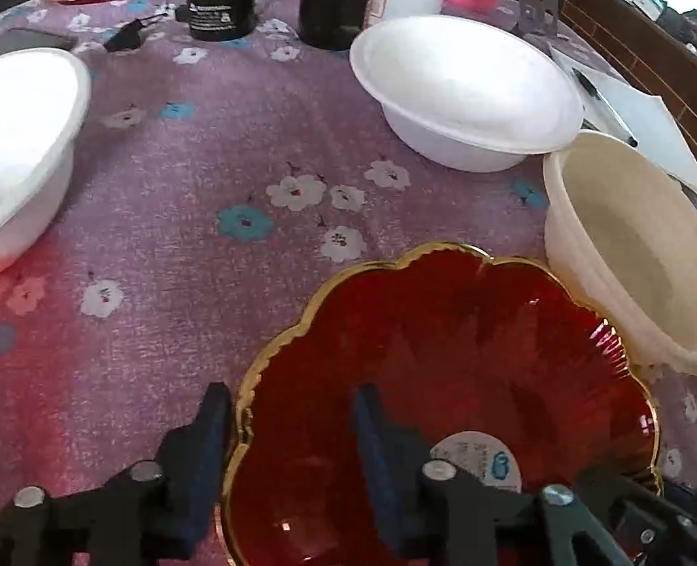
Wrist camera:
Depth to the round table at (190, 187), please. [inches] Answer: About 7 in
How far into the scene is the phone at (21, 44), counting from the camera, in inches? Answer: About 10 in
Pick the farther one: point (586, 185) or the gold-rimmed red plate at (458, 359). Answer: Point (586, 185)
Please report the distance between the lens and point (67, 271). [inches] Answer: About 6 in
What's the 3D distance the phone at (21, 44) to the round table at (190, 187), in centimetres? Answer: About 32 cm
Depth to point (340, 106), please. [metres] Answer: About 0.23 m
